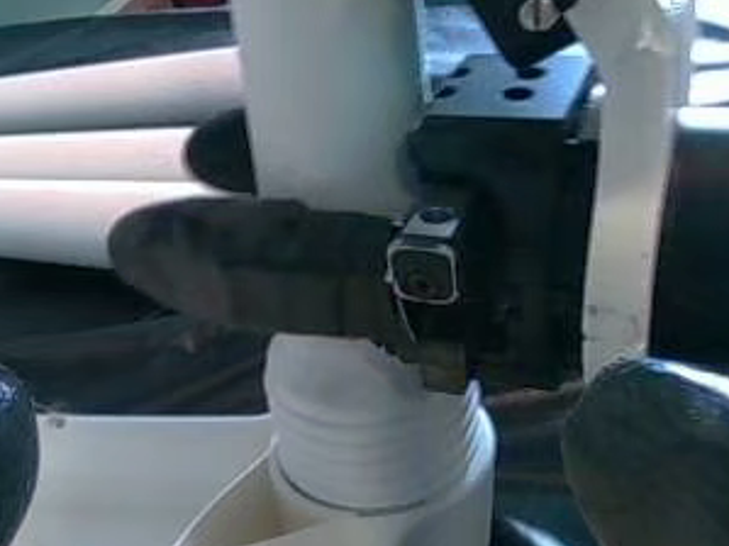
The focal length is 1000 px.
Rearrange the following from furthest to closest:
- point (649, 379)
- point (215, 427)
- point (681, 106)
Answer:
point (215, 427)
point (681, 106)
point (649, 379)

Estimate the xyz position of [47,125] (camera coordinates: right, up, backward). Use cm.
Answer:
(-15.3, 7.2, -47.5)

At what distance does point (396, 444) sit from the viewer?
0.22m

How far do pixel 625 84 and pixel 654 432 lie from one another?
0.279 ft

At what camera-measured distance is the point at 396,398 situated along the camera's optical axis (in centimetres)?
21.1

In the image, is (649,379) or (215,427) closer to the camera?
(649,379)

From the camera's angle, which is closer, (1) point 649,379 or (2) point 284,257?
(1) point 649,379

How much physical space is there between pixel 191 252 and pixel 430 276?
2.31 inches

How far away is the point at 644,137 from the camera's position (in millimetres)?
165

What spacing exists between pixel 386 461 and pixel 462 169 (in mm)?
69

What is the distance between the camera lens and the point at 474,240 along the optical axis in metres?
0.18

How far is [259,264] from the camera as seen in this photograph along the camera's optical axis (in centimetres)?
20.1

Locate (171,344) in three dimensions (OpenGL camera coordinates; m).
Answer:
(-0.062, -0.023, -0.316)

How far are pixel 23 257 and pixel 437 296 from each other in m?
0.24

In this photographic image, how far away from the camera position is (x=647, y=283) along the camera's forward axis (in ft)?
0.56

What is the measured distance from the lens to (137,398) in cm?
29.5

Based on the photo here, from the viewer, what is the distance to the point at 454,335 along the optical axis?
18.4 centimetres

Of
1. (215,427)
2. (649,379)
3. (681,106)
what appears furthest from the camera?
(215,427)

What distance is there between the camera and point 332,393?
21.3 centimetres

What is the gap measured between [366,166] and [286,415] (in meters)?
0.06

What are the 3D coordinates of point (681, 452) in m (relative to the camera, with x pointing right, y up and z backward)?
(0.026, -0.015, -0.088)
